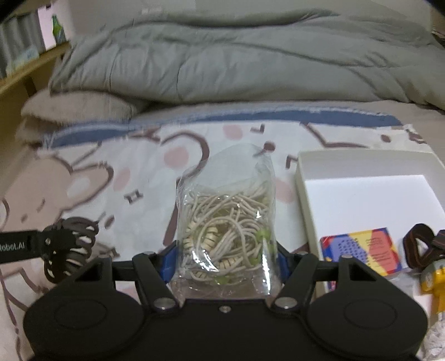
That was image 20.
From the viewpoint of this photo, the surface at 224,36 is 484 mm away.
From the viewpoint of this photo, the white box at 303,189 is 218 mm away.
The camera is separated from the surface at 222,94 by 471 mm.
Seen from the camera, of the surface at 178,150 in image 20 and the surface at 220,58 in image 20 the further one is the surface at 220,58 in image 20.
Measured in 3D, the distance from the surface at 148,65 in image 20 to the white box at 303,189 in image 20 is 478 mm.
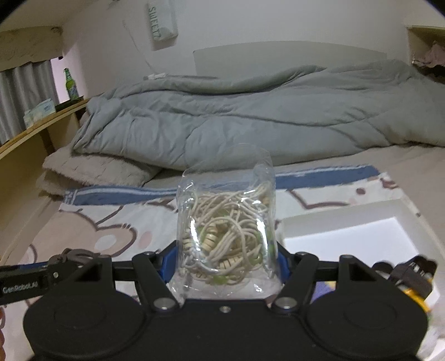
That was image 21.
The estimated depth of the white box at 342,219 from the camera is 340 mm.
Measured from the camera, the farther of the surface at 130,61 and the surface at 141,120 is the surface at 130,61.
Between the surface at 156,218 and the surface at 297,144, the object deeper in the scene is the surface at 297,144.
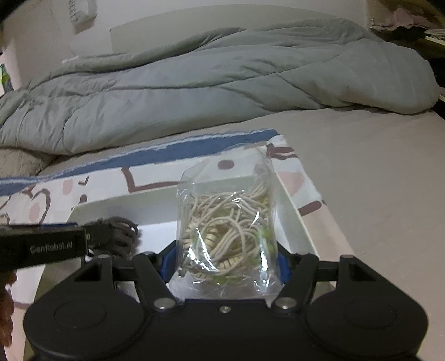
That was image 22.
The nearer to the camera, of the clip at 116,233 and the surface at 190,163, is the clip at 116,233.
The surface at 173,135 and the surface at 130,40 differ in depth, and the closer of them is the surface at 173,135.
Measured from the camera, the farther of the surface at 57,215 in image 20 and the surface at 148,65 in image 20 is the surface at 148,65 in image 20.
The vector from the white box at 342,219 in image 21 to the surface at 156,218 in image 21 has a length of 390 mm.
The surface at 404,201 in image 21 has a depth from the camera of 298 mm.
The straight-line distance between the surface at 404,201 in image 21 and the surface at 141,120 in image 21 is 749 mm.
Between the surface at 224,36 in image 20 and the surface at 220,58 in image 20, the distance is 119 mm.
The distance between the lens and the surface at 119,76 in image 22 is 499 mm.
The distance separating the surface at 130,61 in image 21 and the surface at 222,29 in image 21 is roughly 532 mm.
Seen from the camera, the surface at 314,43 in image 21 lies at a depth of 809 mm.
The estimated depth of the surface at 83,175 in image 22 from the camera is 322 mm.
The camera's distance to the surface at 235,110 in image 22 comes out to 470 mm.
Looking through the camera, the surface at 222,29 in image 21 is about 811 mm away.
